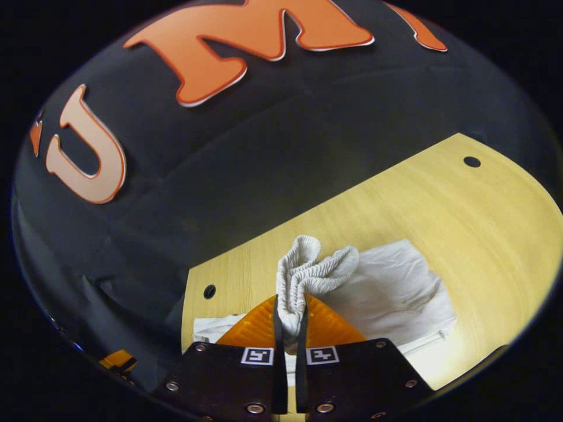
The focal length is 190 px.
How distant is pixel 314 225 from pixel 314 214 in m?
0.042

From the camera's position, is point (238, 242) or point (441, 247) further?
point (238, 242)

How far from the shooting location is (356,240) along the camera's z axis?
350 millimetres

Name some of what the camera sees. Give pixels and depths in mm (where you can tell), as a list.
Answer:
- wooden table (437, 200): 293 mm
- ribbed waist (314, 272)

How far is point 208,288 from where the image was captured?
47.2cm

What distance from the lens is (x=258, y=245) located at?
50.5cm

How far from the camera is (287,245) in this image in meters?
0.452

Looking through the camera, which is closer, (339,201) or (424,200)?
(424,200)

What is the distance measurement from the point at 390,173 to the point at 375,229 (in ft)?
0.679

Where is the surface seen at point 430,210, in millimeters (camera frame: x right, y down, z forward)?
(296, -3, 289)

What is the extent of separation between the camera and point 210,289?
0.461 metres

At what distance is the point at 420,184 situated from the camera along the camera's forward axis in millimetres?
351

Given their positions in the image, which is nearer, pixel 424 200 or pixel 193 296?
pixel 424 200

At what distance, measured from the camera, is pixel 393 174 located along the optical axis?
42.5 centimetres

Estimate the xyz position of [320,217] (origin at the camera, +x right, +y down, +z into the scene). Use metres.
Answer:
(0.098, 0.019, 0.464)

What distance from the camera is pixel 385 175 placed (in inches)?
17.23

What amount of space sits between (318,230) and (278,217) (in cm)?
11.4

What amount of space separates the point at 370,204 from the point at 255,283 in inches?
13.38
